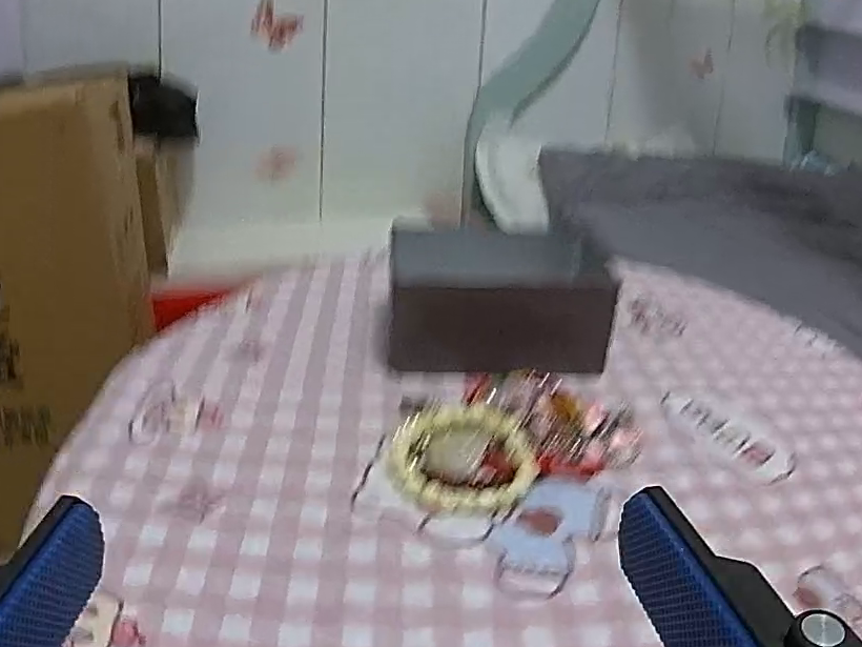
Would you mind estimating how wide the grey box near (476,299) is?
13.8 cm.
